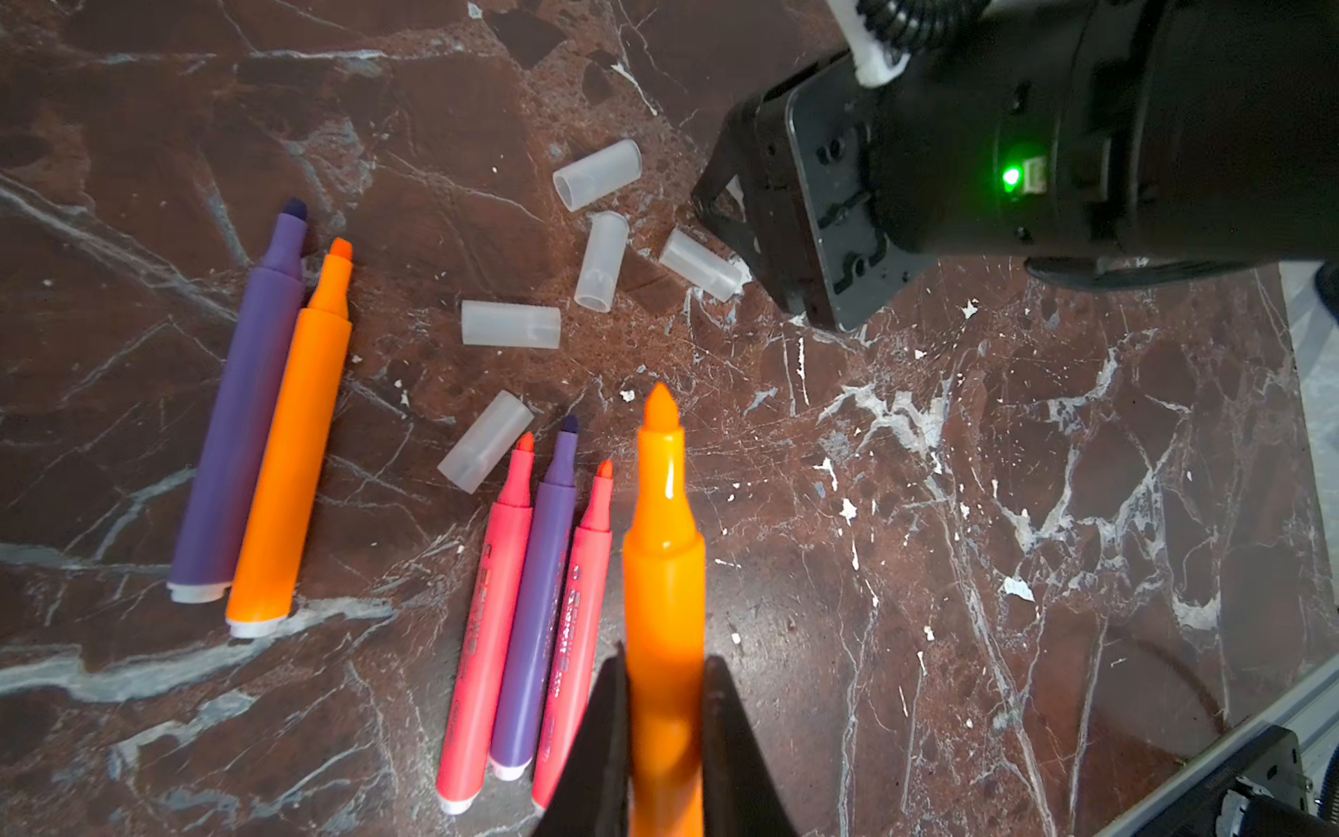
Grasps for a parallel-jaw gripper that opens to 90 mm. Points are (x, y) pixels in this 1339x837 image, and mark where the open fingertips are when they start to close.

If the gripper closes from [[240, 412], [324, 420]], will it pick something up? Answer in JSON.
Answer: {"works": false, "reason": "too_narrow"}

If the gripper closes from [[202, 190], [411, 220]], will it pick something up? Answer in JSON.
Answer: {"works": false, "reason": "slips"}

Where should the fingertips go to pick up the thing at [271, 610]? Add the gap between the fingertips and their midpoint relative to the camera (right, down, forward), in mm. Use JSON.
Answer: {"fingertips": [[189, 391], [371, 420]], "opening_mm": 52, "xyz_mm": [-129, -3, 159]}

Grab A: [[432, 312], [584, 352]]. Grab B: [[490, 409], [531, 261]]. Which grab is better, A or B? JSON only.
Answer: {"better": "A", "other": "blocked"}

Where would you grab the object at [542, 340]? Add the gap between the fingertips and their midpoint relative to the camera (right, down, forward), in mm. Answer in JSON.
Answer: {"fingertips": [[503, 368], [520, 289]], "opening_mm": 31, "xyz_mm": [-62, -33, 186]}

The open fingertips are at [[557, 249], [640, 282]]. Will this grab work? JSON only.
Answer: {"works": true}

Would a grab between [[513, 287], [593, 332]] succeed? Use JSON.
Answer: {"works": false, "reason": "slips"}

